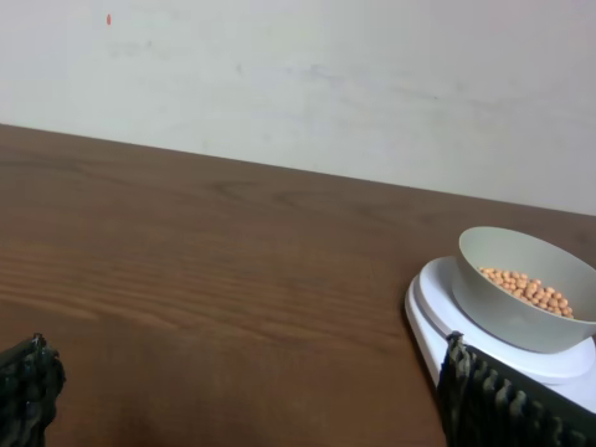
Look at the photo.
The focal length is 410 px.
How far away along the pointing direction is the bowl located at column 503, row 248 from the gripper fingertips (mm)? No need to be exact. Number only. 248
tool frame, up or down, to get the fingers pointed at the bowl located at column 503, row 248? down
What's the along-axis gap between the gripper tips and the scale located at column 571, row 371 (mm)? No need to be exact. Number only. 149
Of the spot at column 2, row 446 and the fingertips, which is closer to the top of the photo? the fingertips
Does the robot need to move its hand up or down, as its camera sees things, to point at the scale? down
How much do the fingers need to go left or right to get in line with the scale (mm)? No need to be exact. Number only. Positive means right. 237
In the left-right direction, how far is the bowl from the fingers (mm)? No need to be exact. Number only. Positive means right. 226
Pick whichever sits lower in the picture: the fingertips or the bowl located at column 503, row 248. the fingertips
